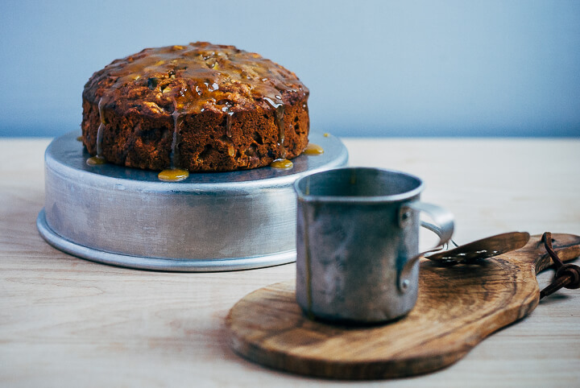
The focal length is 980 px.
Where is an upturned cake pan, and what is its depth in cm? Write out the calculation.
Position in the image: (174, 212)
Endpoints: (41, 212), (345, 163)
Apparent size = √((345 − 41)² + (212 − 163)²) = 308 px
True size ≈ 24.3 cm
Depth = focal length × true size / apparent size = 980 × 24.3 / 308 = 77.3 cm
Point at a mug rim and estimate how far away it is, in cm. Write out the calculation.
Position in the image: (360, 198)
Endpoints: (294, 190), (423, 187)
Apparent size = √((423 − 294)² + (190 − 187)²) = 129 px
True size ≈ 8.2 cm
Depth = focal length × true size / apparent size = 980 × 8.2 / 129 = 62.3 cm
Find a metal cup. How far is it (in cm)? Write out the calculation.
Position in the image: (360, 243)
Endpoints: (342, 320), (378, 169)
Apparent size = √((378 − 342)² + (320 − 169)²) = 155 px
True size ≈ 9.9 cm
Depth = focal length × true size / apparent size = 980 × 9.9 / 155 = 62.6 cm
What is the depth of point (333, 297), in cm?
62.8
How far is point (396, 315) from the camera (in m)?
0.63
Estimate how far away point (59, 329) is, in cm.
66.3
